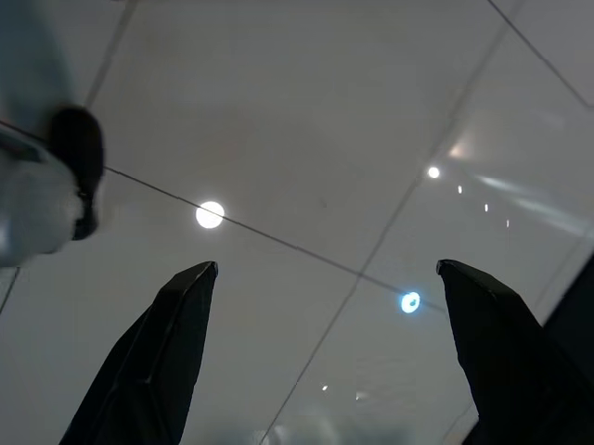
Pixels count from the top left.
distance from the surface at column 112, row 220 to the surface at column 122, row 168 is roughly 0.081 m
distance from the surface at column 245, row 246 to the surface at column 455, row 304 is roughly 0.577 m
distance from the surface at column 564, row 203 to the surface at column 181, row 384 is roughly 1.032 m
Between the surface at column 245, row 246 and the surface at column 122, row 168, the more distant from the lens is the surface at column 245, row 246.
Of the pair the surface at column 455, row 304 and the surface at column 564, row 203, the one farther out is the surface at column 564, row 203.
